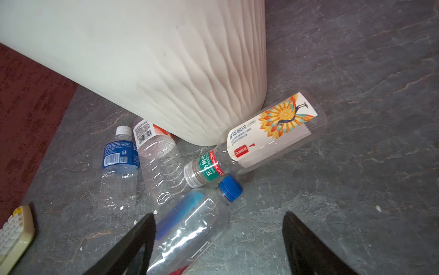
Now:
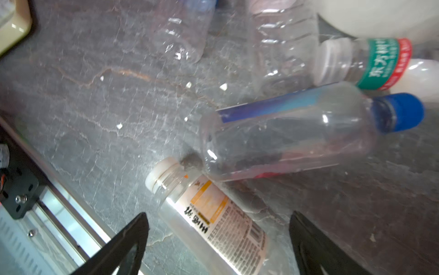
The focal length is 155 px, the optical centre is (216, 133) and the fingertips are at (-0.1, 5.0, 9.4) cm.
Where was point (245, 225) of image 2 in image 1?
out of view
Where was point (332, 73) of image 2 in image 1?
[191, 181]
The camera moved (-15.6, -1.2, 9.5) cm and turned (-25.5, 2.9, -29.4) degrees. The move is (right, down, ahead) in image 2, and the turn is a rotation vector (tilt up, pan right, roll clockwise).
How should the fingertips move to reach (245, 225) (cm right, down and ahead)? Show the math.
Same point in image 1: out of view, so can't triangulate
Depth ≈ 14.0 cm
Right of the camera ≈ 2.6 cm
Down from the camera ≈ 7.8 cm
From the fingertips = (right, down, depth) - fingertips = (2.6, 7.8, 14.0) - (-0.1, 5.0, 9.4) = (2.7, 2.8, 4.6) cm
Would the fingertips close on that exact spot? no
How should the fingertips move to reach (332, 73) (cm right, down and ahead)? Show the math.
Same point in image 1: (191, 181)
Lens distortion: small
With the camera's turn undone = (191, 181) rotated by (25.5, -2.9, 29.4) degrees = (181, 93)
Parallax in x = 181 - 332 = -151 px
Pixels from centre = 181 - 216 = -35 px
Depth = (focal length × move right - pixels from centre × move ahead) / parallax = (155 × (-15.6) - (-35) × 9.5) / (-151) = (-2418 - (-332.5)) / (-151) = -2085.5 / (-151) = 13.8 cm
Right of the camera ≈ 10.4 cm
Down from the camera ≈ -5.0 cm
From the fingertips = (right, down, depth) - fingertips = (10.4, -5.0, 13.8) - (-0.1, 5.0, 9.4) = (10.5, -10.0, 4.4) cm
Would the fingertips close on that exact spot? no
